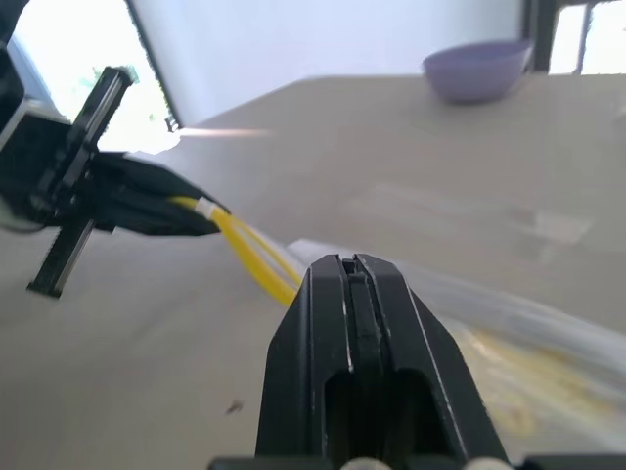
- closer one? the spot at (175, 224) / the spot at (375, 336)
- the spot at (375, 336)
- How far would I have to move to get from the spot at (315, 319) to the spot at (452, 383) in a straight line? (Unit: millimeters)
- 24 mm
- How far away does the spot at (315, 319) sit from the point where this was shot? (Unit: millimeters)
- 67 mm
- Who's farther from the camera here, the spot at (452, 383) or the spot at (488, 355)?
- the spot at (488, 355)
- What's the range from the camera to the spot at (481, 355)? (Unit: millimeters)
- 192 mm
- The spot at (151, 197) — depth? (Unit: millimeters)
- 209 mm
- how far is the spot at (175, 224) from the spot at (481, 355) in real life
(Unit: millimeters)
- 172 mm
